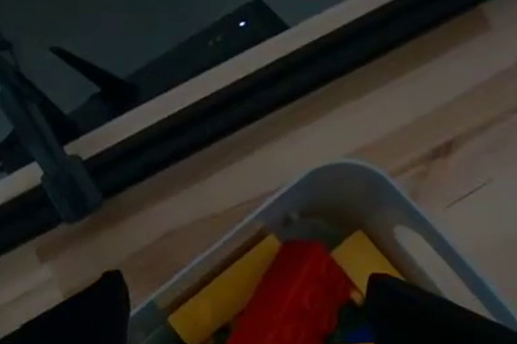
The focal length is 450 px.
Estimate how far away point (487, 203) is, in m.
0.24
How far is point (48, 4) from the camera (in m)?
1.22
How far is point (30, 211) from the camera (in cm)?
23.9
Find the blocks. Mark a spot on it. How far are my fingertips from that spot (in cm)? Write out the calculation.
Where the fingertips would meet: at (255, 297), depth: about 11.0 cm
Blocks: at (288, 318), depth: about 17.3 cm
Forward = object depth - fingertip depth = 17.3 - 11.0 = 6.3 cm
Right of the fingertips: about 1.9 cm
Down from the fingertips: about 1.9 cm
Distance = sqrt(forward^2 + right^2 + down^2) = sqrt(6.3^2 + 1.9^2 + 1.9^2) = 6.8 cm
